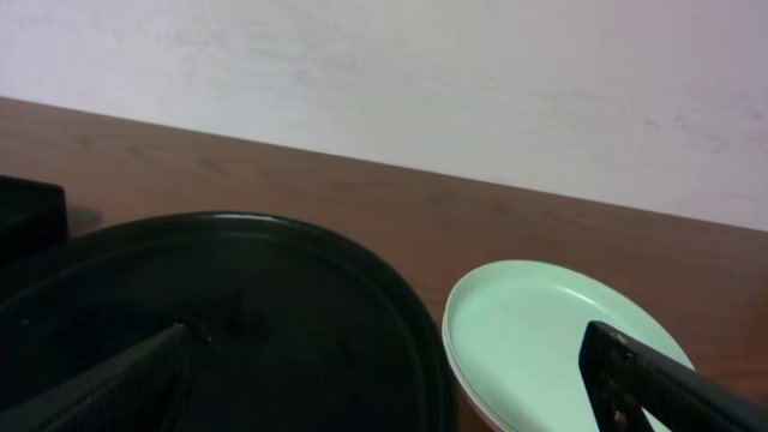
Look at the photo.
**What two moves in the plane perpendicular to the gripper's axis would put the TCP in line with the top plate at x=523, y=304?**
right 12.4 cm; down 14.2 cm

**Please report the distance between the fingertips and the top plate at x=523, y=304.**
28.0 cm

